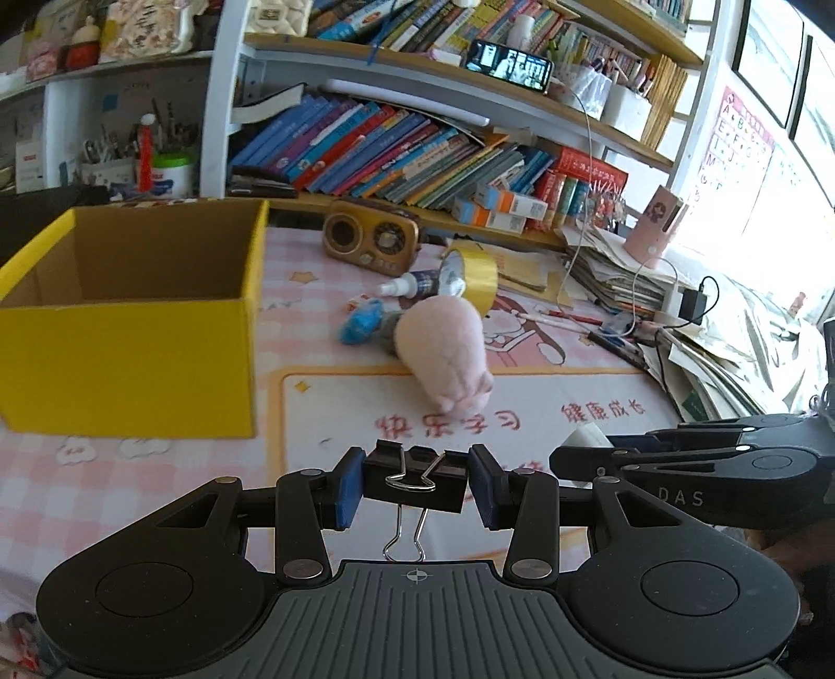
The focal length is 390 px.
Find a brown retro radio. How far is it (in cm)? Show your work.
Position in the image: (371, 238)
Opposite edges: (360, 267), (381, 205)
Span in the image = √((381 − 360)² + (267 − 205)²) = 65 px
Physical span ≈ 9.1 cm
Distance = focal length × physical span ÷ span in the image = 390 × 9.1 ÷ 65 = 54.6 cm
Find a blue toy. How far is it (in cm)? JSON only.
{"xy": [363, 324], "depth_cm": 38.2}
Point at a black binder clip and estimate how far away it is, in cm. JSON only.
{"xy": [415, 481], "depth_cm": 13.1}
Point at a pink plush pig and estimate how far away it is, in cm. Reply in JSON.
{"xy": [444, 355], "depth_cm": 31.6}
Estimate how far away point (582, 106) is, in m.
0.558
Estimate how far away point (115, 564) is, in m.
0.049
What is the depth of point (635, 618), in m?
0.043
